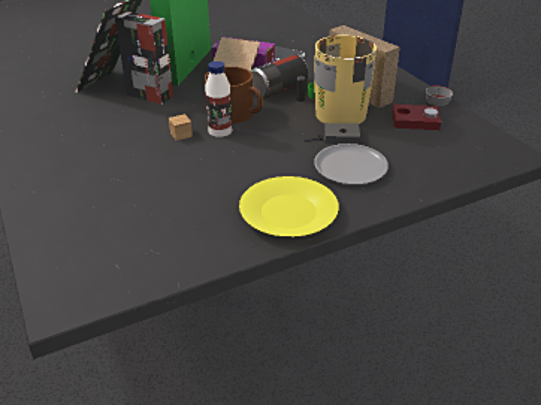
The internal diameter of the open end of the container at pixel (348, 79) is 0.112m.
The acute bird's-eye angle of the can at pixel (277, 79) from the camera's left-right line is 41 deg.
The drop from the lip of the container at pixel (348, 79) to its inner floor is 0.146m.
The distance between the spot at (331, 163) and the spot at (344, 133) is 0.089m.
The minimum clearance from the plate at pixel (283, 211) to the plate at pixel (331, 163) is 0.030m.
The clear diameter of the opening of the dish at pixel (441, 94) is 0.052m.
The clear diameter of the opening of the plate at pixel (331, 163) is 0.124m.
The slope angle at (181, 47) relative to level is 88 deg.
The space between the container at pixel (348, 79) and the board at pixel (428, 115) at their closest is 0.053m.
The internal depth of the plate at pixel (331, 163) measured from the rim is 0.008m.
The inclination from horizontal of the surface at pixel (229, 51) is 36 deg.
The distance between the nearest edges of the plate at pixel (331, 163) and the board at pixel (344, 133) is 0.017m.
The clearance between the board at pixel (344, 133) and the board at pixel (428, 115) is 0.074m.
